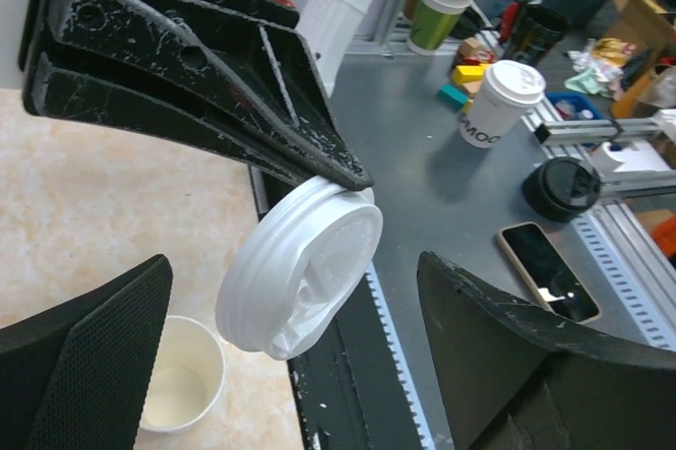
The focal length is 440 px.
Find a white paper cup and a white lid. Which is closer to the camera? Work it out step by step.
White paper cup: pixel (189, 371), depth ≈ 44.6 cm
White lid: pixel (518, 83), depth ≈ 63.5 cm
Depths: 44.6 < 63.5
Answer: white paper cup
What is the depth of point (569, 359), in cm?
6.7
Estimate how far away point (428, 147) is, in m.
0.70
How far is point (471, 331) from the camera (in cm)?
10.3
